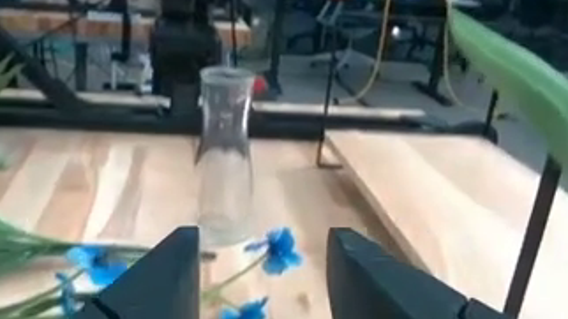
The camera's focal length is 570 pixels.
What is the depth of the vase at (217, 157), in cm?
47.7
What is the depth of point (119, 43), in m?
1.714
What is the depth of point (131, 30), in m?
1.687
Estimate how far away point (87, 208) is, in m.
0.537
